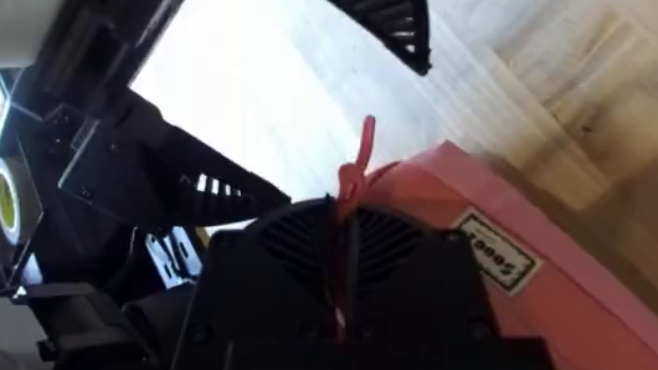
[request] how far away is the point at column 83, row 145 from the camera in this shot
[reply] 19.1 cm
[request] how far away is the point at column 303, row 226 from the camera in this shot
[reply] 15.8 cm
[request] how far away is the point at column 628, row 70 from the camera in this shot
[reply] 18.6 cm
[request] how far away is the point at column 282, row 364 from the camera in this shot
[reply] 10.0 cm
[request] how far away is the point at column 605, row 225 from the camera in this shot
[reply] 20.0 cm
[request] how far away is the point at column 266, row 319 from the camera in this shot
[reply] 11.8 cm
